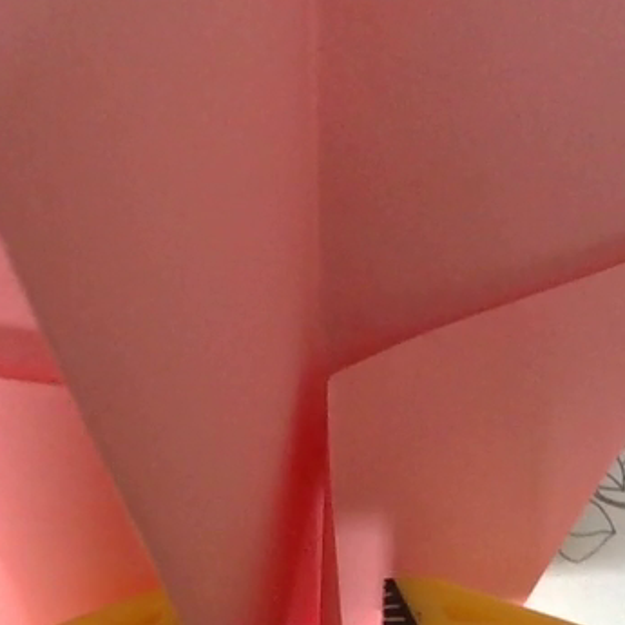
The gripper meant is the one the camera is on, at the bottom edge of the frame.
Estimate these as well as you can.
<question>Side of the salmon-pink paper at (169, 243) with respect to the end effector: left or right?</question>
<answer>Left, I think.</answer>
